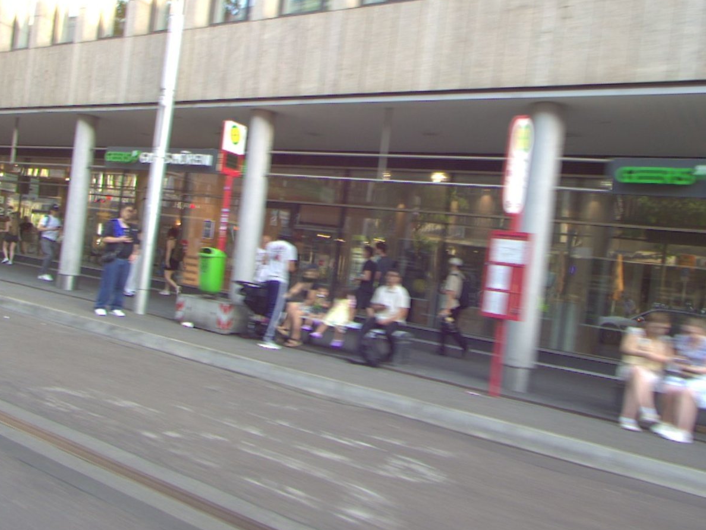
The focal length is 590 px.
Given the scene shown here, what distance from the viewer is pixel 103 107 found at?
1242cm

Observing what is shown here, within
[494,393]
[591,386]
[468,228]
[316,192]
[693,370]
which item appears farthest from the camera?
[316,192]

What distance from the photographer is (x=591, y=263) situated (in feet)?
35.1

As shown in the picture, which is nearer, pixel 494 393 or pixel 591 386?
pixel 494 393

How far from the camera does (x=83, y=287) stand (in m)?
14.8

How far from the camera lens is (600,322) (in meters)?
10.4

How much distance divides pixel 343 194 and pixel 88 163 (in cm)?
573

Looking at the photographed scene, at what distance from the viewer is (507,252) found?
735 cm

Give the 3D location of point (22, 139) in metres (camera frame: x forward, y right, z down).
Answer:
(18.13, -10.02, -3.66)

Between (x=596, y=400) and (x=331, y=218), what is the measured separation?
10686mm

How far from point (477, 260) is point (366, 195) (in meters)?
4.91

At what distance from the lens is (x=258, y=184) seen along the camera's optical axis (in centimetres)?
1054

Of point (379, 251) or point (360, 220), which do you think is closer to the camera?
point (379, 251)

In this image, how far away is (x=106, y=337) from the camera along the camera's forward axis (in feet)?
28.8

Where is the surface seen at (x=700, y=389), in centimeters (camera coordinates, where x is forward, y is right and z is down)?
(634, 382, 131)

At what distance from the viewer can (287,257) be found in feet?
29.0

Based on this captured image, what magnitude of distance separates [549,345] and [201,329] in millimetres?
7291

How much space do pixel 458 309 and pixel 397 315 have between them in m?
1.87

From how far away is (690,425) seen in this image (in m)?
6.26

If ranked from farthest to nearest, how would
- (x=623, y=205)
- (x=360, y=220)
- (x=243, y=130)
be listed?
(x=360, y=220) → (x=243, y=130) → (x=623, y=205)

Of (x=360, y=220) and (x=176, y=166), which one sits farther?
(x=360, y=220)

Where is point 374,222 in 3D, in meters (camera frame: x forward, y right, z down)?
(14.89, 0.54, -1.03)

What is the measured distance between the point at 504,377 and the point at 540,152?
2989 mm
